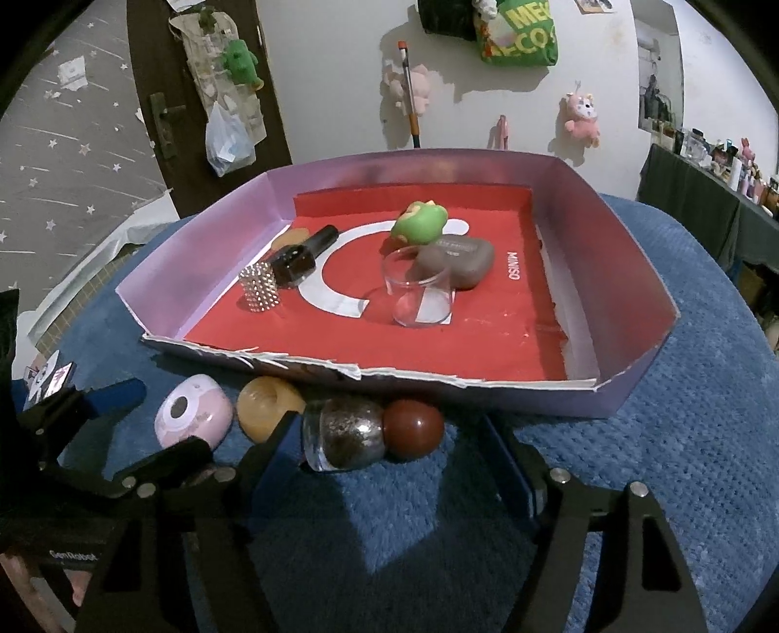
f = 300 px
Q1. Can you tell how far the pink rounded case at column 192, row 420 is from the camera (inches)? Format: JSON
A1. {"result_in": 5}

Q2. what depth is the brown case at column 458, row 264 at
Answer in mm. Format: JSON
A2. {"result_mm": 181}

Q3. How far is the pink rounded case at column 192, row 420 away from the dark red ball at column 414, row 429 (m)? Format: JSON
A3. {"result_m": 0.11}

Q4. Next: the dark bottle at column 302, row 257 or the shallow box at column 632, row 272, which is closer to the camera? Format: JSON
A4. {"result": "shallow box"}

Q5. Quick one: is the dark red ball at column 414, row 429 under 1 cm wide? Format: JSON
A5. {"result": false}

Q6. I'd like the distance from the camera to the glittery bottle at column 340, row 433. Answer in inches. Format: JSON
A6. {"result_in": 4}

